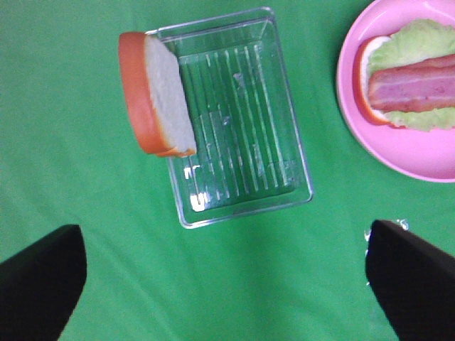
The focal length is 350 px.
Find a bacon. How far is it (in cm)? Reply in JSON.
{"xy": [421, 87], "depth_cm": 35.6}
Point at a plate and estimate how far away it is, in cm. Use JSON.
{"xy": [422, 155], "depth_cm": 38.0}
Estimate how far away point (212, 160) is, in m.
0.383
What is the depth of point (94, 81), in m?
0.381
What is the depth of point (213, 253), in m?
0.384
